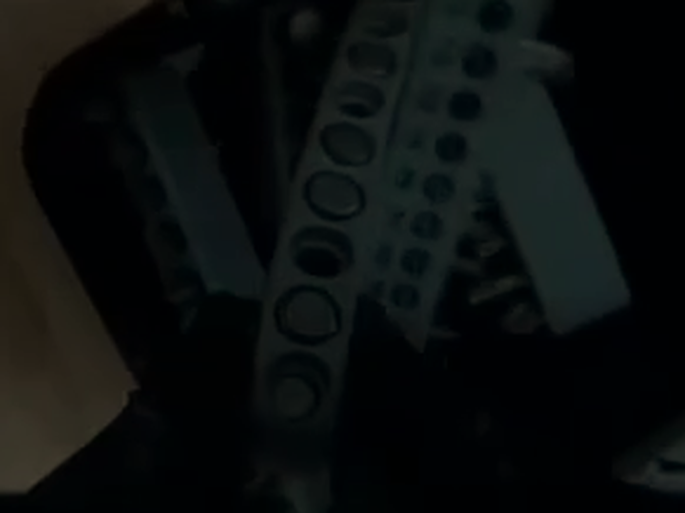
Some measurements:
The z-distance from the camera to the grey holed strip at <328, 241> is 4 in.
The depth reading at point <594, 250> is 6 in.
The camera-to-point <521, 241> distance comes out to 6 in.
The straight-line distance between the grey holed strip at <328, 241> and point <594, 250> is 3 in.
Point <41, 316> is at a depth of 5 in.
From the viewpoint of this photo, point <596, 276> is 6 in away.
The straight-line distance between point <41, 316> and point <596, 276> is 4 in.
